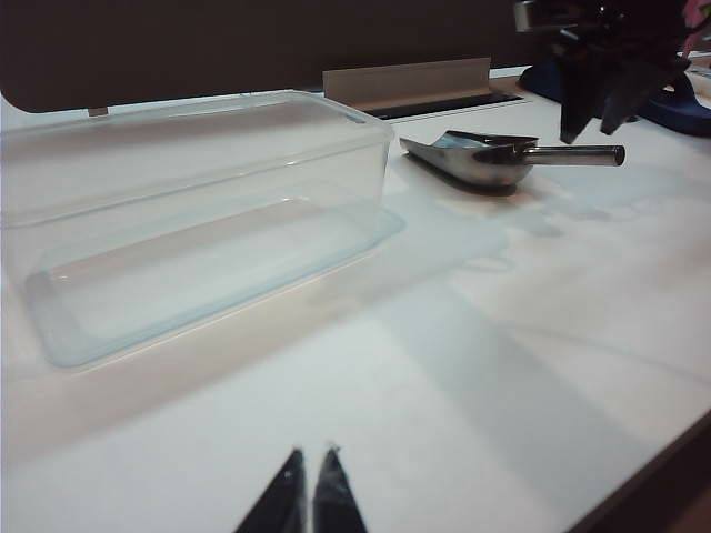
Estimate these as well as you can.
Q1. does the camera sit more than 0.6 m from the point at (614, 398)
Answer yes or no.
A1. No

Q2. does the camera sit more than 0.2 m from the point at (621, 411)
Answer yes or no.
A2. Yes

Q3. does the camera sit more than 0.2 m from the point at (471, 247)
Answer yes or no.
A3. Yes

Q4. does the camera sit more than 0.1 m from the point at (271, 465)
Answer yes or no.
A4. Yes

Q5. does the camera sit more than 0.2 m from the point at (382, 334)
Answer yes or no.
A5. Yes

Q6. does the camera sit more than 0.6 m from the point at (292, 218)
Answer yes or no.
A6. No

